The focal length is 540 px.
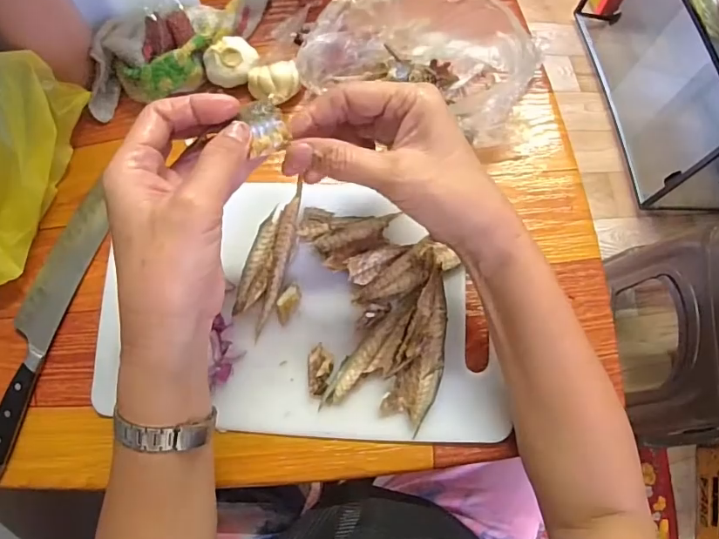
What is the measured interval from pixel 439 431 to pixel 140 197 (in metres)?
0.26

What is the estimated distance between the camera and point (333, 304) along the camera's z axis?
1.319ft

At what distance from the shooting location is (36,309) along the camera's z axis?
392 millimetres

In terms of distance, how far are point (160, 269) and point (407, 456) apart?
0.759ft

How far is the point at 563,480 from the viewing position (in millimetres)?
322

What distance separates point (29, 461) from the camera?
1.203ft

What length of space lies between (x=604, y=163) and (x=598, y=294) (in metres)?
0.98

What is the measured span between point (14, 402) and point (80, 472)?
0.08 meters

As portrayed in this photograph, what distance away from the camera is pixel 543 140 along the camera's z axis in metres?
0.45

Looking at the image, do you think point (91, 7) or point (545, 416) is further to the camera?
point (91, 7)

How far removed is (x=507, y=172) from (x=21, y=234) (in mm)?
414

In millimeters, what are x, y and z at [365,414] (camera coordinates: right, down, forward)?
(6, 105, 381)

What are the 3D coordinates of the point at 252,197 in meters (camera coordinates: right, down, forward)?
(-0.085, -0.058, 0.421)

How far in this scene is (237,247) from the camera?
0.41 meters

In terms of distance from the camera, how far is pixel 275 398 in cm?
38.6

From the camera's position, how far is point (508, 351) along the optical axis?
13.36 inches

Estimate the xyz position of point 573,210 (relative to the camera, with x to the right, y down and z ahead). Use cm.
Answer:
(18.3, -5.0, 42.9)

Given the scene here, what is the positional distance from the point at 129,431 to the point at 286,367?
0.14 metres

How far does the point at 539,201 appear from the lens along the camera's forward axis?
1.414 ft
